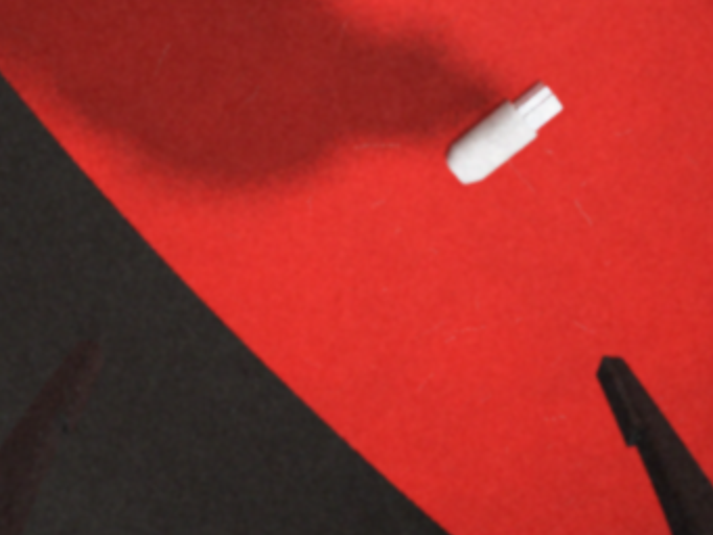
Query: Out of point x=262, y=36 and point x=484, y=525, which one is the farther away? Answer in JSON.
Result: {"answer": "point x=484, y=525"}
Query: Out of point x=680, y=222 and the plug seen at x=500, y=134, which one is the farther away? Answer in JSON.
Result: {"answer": "point x=680, y=222"}
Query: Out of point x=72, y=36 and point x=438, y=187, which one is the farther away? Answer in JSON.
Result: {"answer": "point x=438, y=187"}
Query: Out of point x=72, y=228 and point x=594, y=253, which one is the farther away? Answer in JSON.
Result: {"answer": "point x=72, y=228"}
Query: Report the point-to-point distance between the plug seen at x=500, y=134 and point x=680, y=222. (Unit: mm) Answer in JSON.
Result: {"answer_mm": 117}
